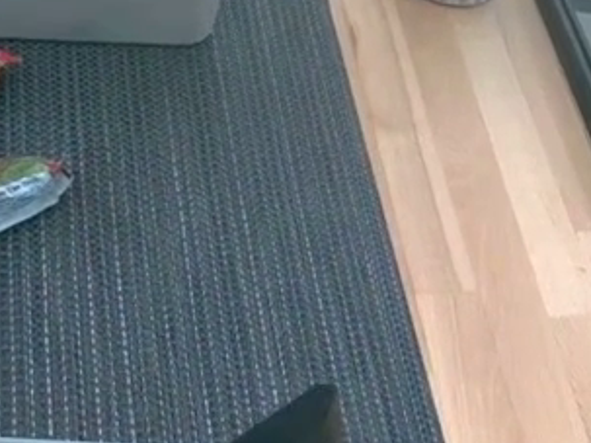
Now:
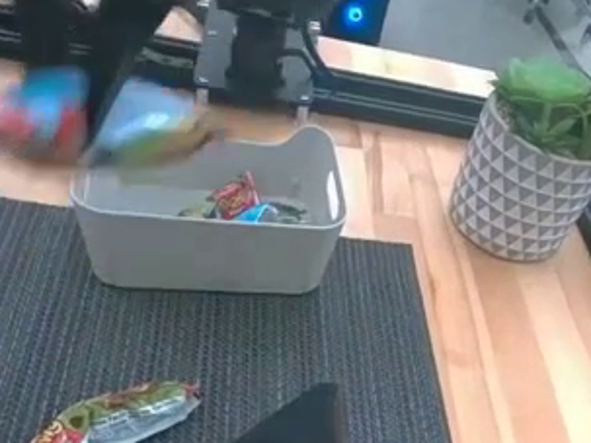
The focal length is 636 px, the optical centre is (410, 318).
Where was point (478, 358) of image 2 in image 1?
[410, 119]
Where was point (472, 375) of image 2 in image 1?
[404, 139]
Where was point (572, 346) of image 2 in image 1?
[515, 106]
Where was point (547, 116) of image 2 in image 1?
out of view
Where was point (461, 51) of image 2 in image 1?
out of view
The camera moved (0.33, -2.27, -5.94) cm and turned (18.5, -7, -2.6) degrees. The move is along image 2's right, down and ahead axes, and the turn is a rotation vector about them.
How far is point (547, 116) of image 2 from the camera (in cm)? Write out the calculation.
Same point in image 1: out of view, so can't triangulate
Estimated depth ≈ 56.2 cm
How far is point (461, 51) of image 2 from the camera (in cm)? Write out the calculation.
Same point in image 1: out of view, so can't triangulate
Estimated depth ≈ 298.8 cm
